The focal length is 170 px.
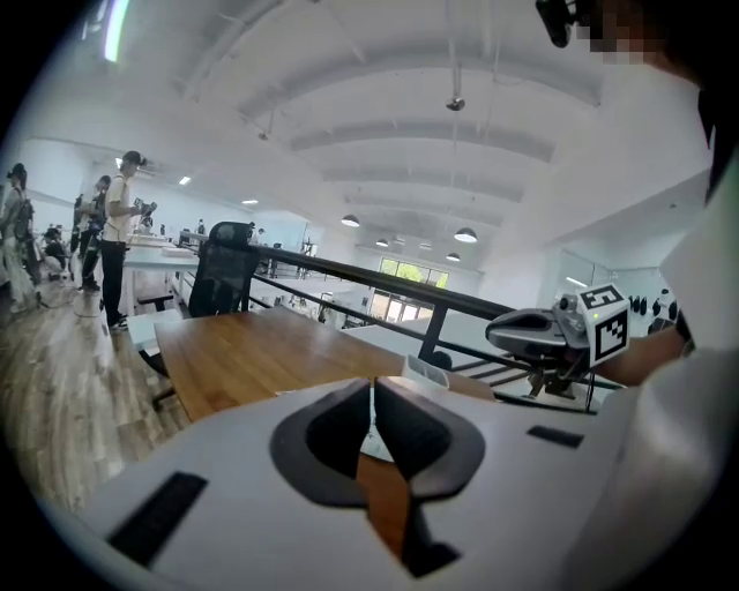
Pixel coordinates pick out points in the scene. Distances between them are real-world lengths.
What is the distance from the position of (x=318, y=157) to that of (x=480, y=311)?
4944mm

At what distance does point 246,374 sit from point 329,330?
42.3cm

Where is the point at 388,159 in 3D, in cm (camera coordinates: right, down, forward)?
(44.4, -304.1, 338.1)

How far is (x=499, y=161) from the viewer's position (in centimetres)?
233.0

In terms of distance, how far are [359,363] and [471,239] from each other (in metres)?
3.93

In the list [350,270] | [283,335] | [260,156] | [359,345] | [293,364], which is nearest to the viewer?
[293,364]

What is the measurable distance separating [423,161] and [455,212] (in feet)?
5.90

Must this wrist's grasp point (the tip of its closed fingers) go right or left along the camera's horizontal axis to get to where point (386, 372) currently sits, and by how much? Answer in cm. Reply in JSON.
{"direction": "right", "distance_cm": 4.4}

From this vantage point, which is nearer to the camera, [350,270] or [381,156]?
[350,270]

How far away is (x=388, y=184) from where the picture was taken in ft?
13.65

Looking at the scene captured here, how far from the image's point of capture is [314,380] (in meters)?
0.39

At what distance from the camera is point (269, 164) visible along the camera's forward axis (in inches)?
123.78

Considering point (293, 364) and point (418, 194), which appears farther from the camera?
point (418, 194)

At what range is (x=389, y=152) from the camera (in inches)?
123.53

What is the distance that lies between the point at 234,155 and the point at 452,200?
5138mm

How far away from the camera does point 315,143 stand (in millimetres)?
3107

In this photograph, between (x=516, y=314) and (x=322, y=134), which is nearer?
(x=516, y=314)

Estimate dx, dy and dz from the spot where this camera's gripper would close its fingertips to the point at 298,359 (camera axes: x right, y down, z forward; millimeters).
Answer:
(-210, 138, 349)

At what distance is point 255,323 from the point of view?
590 millimetres

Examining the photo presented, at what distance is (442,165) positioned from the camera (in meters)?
3.08

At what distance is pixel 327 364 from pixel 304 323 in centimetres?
31.8

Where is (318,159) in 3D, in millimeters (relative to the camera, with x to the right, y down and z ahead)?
(-1312, -3436, 3737)

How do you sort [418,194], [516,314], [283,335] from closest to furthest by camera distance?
[516,314] → [283,335] → [418,194]

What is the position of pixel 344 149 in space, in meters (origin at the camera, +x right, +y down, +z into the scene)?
(-0.554, -3.264, 3.263)

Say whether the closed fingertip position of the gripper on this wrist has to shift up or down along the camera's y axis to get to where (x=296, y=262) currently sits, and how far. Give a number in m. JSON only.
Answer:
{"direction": "up", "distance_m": 0.231}

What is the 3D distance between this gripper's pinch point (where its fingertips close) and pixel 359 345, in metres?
0.57

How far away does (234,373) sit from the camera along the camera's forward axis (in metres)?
0.32
